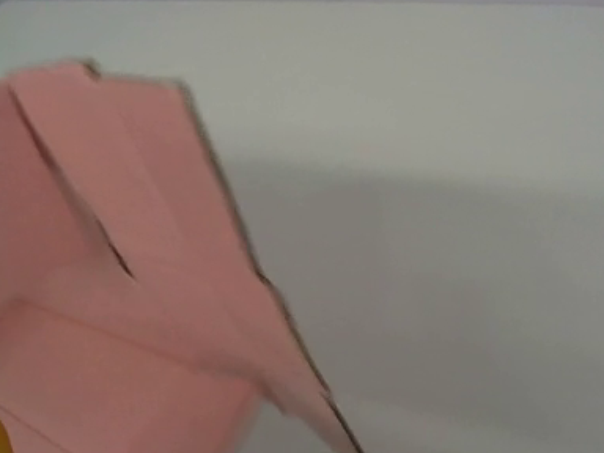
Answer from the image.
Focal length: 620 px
Q: Tell me how far into the scene the point at 464,114 sits, measured from the camera. A rough figure will do. Answer in a sentence.
A: From where the picture was taken, the point at 464,114 is about 44 centimetres away.
Q: dist the point at 236,175 to the point at 537,279? A rough figure will do. Answer in a sentence.
A: The Euclidean distance from the point at 236,175 to the point at 537,279 measures 22 centimetres.
Q: Depth of the point at 466,173 from the viewer? A rough figure will do. Answer in a sentence.
A: The picture puts the point at 466,173 at a depth of 40 centimetres.
Q: Estimate how far from the lens the point at 378,447 is. A rough figure will do. Answer in a sentence.
A: In camera coordinates, the point at 378,447 has a depth of 29 centimetres.
Q: please estimate depth for the point at 236,175
A rough figure will do. Answer in a sentence.
A: The point at 236,175 has a depth from the camera of 45 centimetres.
Q: Could you tell me how far apart the point at 378,447 and the point at 464,114 really are? A rough figure will do. Answer in a sentence.
A: From the point at 378,447 to the point at 464,114 it is 25 centimetres.
